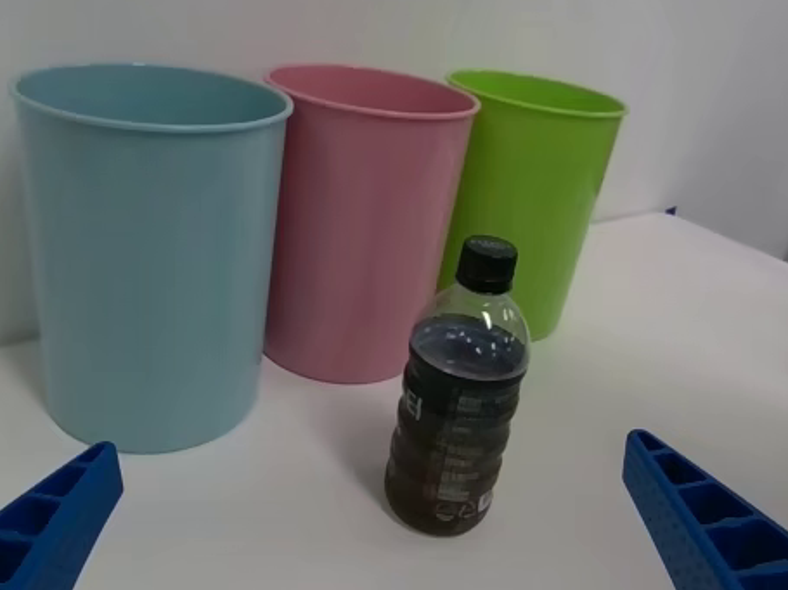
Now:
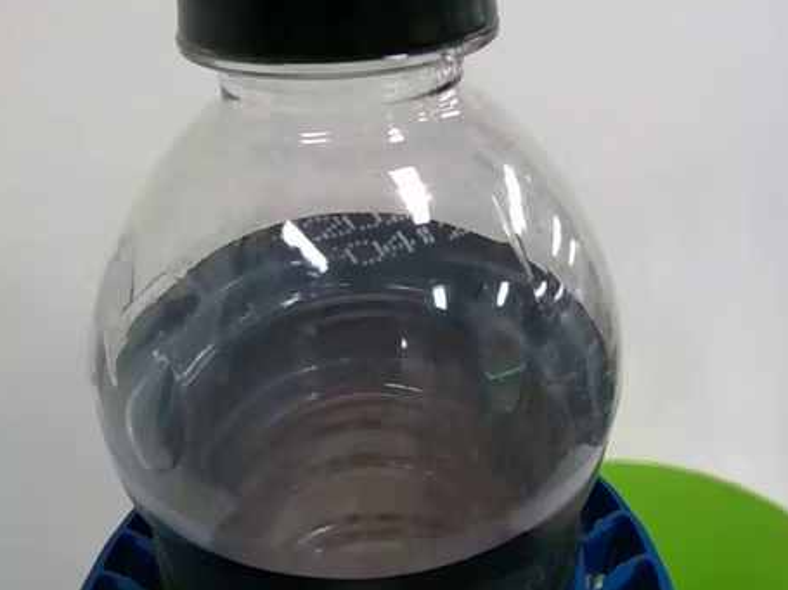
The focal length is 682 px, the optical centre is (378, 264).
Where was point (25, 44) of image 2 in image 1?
out of view
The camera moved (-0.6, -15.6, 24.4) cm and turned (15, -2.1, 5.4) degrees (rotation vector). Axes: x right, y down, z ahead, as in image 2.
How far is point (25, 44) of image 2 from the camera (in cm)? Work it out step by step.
Same point in image 1: out of view, so can't triangulate
Estimated depth ≈ 28.4 cm
